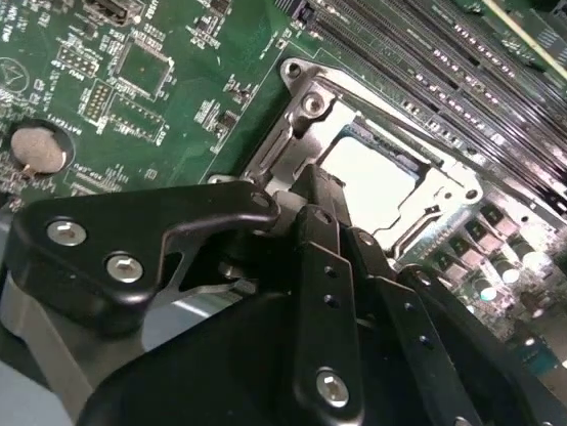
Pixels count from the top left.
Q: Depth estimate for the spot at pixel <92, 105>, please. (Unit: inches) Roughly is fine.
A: 6
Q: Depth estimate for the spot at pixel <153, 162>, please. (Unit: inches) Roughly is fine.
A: 7
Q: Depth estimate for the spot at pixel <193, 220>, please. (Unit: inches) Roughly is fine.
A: 4
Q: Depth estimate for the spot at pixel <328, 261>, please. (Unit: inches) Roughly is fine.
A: 4
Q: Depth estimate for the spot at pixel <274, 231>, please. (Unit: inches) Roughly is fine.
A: 5
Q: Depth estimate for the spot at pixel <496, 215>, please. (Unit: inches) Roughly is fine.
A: 7
